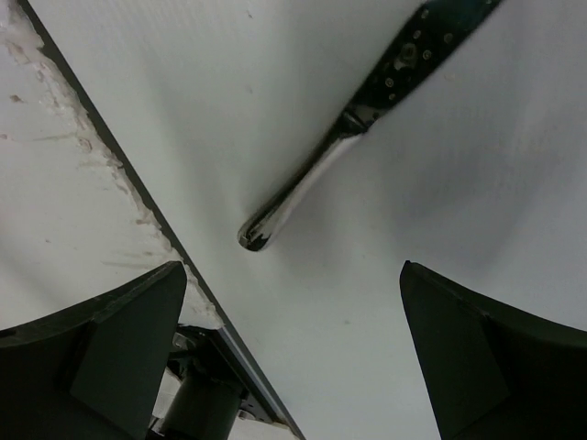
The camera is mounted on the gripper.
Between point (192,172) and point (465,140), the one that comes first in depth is point (465,140).
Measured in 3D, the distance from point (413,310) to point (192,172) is 4.5 inches.
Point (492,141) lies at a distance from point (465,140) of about 0.3 inches.
